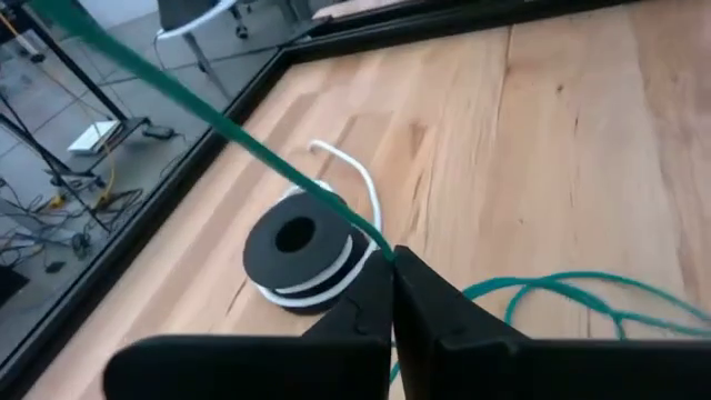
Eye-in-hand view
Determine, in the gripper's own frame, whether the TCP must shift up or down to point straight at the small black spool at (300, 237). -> It's down in the gripper's frame.
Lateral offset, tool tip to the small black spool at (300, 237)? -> 1.8 inches to the left.
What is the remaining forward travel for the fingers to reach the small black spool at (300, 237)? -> 3.8 inches along the approach axis.
